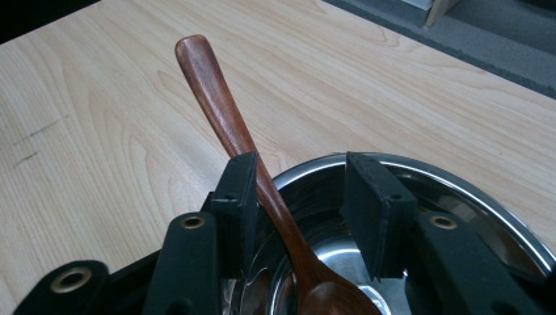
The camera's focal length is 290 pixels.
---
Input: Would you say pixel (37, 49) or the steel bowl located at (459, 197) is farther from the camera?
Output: Pixel (37, 49) is the farther one.
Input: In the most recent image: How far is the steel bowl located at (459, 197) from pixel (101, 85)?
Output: Approximately 274 mm.
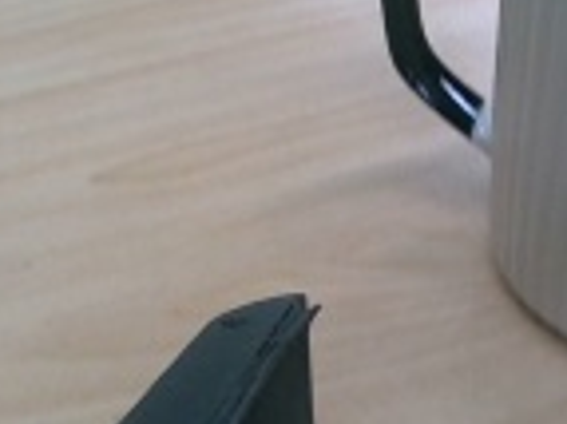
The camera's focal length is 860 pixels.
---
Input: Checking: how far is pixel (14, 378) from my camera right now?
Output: 210 mm from the camera.
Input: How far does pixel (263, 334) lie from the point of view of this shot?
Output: The camera is 91 mm from pixel (263, 334).
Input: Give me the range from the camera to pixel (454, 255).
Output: Roughly 221 mm.
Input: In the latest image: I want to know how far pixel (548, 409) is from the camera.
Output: About 185 mm.
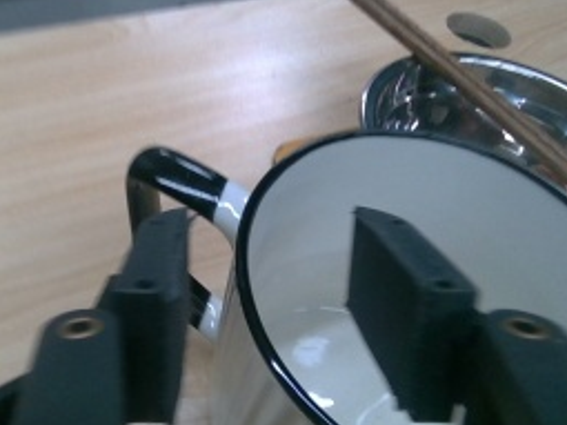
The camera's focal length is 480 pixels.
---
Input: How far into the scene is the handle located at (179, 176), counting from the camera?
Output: Approximately 116 mm.
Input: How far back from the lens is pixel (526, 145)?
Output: I'd say 213 mm.
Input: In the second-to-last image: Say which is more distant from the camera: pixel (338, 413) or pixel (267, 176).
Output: Pixel (267, 176) is more distant.
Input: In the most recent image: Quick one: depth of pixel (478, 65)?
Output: About 254 mm from the camera.
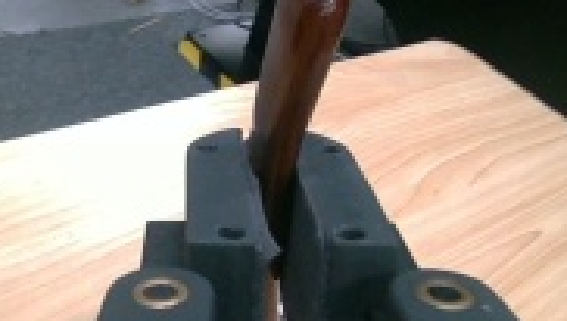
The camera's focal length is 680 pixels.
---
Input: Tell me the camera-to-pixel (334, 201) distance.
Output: 89 mm, roughly.
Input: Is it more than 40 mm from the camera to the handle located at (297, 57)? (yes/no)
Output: yes
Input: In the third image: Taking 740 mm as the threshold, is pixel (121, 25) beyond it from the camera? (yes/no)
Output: no
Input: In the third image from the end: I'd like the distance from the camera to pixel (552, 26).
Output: Pixel (552, 26) sits about 151 mm away.
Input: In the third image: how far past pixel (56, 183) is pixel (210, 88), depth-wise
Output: It's 66 mm deeper.
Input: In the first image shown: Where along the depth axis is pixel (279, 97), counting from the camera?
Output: I'd estimate 227 mm.
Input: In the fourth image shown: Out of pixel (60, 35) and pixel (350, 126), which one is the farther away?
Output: Pixel (60, 35) is farther.
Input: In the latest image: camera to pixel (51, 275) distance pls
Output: About 294 mm from the camera.
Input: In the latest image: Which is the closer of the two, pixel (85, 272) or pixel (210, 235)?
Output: Pixel (210, 235) is in front.
